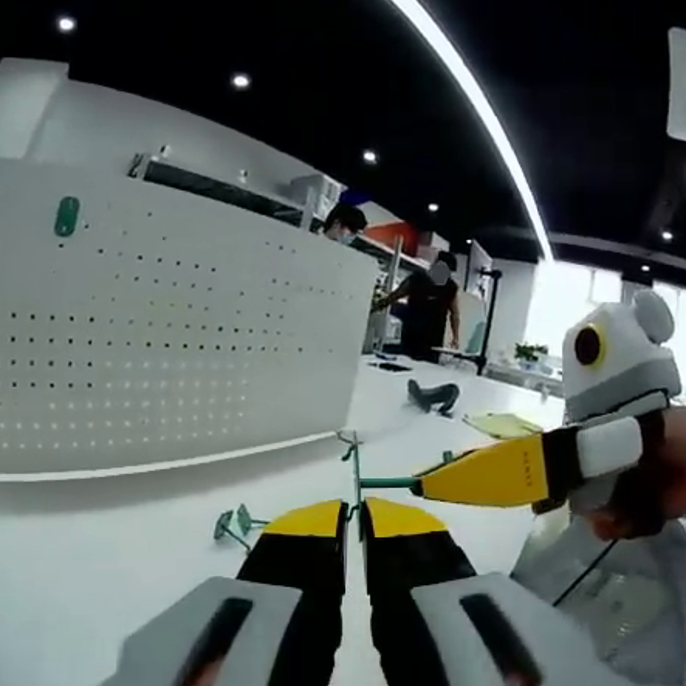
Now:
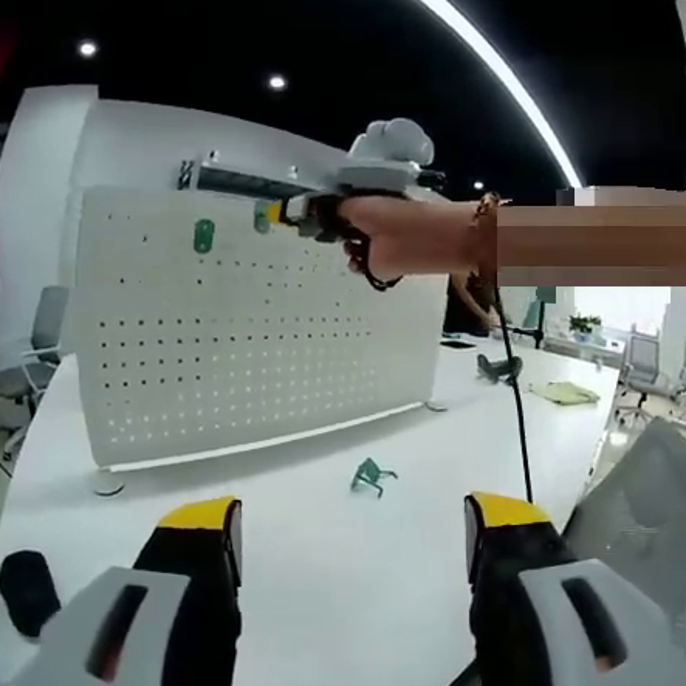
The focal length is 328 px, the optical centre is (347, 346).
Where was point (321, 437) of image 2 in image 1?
[207, 466]
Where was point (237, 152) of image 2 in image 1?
[192, 150]
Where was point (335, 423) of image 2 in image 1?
[226, 451]
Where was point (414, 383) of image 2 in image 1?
[326, 409]
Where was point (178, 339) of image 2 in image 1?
[43, 339]
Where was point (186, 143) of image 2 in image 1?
[145, 135]
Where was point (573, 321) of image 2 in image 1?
[519, 349]
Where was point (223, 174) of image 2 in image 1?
[173, 171]
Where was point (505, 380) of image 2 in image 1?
[438, 409]
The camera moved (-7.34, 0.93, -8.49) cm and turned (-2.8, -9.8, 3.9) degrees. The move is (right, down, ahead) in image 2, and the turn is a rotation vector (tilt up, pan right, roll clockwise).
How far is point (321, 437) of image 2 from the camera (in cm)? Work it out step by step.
Same point in image 1: (207, 466)
Lens distortion: too large to triangulate
Estimated depth ≈ 55.7 cm
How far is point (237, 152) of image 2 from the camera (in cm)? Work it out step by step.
Same point in image 1: (192, 150)
Lens distortion: too large to triangulate
Estimated depth ≈ 251.6 cm
